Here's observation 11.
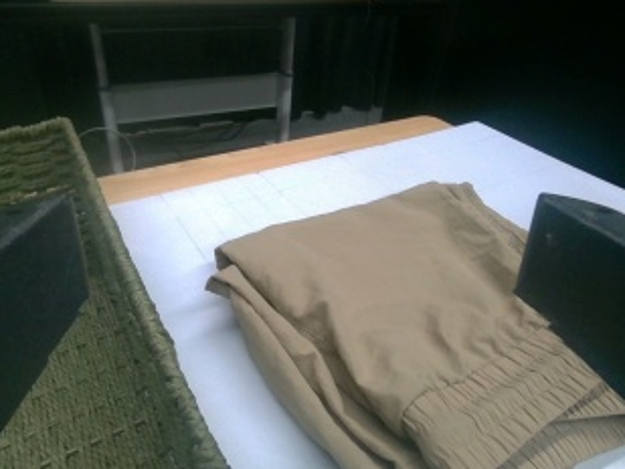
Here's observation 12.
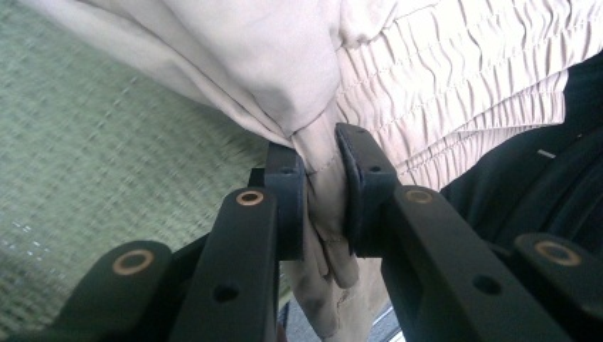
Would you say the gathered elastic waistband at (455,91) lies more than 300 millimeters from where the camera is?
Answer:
no
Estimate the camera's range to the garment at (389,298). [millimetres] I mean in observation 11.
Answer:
346
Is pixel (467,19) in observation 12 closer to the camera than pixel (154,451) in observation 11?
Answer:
yes
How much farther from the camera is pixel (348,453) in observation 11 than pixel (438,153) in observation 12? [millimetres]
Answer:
74
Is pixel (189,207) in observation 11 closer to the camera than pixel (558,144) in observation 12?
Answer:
no
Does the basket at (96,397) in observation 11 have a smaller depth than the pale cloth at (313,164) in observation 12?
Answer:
no
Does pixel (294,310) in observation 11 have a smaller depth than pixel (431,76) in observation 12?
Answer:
no
